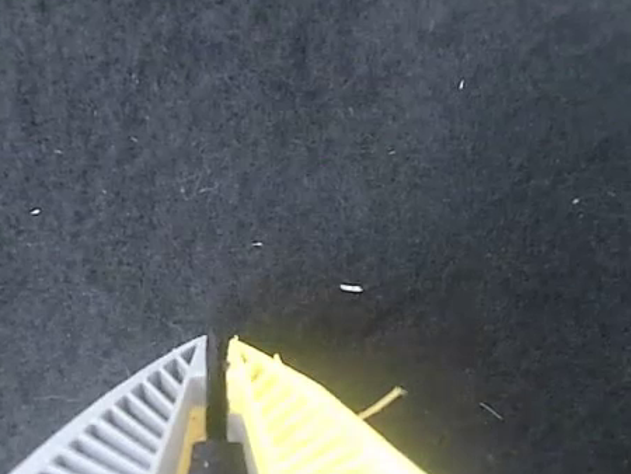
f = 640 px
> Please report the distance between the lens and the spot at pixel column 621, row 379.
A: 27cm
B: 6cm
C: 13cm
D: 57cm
C
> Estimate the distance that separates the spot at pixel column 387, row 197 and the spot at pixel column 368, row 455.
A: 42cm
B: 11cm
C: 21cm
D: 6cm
D
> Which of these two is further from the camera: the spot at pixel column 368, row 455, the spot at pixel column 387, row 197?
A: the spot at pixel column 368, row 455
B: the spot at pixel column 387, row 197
B
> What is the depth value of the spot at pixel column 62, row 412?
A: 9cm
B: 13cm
B
